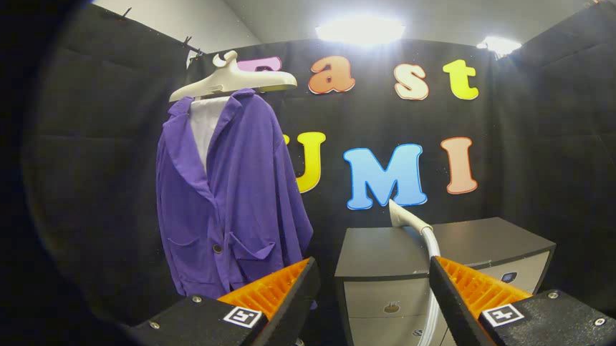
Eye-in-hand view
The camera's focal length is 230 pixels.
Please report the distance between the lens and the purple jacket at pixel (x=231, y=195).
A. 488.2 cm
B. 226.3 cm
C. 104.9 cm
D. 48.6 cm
D
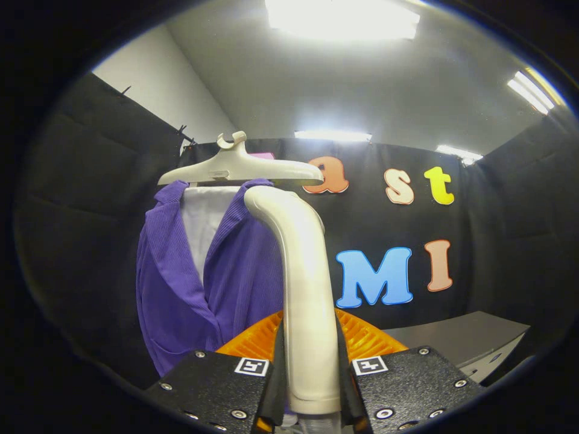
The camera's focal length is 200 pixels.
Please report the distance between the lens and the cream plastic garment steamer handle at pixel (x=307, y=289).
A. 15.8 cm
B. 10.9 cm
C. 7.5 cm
B
